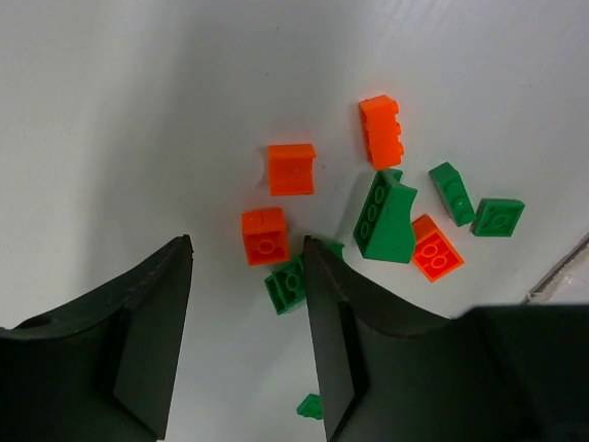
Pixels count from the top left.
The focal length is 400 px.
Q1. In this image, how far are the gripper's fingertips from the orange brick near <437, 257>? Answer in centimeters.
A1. 7.7

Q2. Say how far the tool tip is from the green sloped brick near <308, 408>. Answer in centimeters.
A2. 12.7

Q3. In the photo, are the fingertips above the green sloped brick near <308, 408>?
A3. yes

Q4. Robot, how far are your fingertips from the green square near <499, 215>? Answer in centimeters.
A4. 10.1

